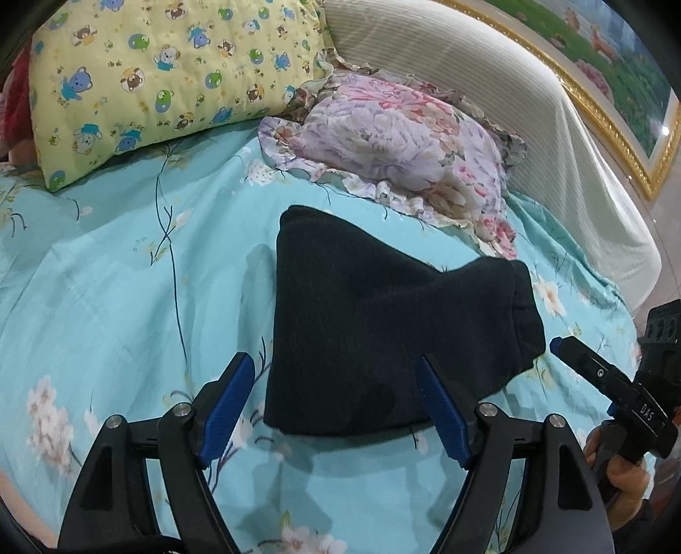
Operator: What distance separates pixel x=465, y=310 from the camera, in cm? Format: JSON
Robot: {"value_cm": 16.9}
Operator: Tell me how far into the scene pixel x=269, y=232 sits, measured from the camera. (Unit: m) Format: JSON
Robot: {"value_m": 0.251}
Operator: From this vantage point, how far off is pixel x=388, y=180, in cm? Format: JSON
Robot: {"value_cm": 36.5}
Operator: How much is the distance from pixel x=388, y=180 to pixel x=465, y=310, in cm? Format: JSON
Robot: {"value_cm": 26.4}
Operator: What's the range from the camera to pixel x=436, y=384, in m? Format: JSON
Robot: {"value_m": 0.088}
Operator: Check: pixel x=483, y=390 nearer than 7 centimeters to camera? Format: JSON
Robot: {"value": false}
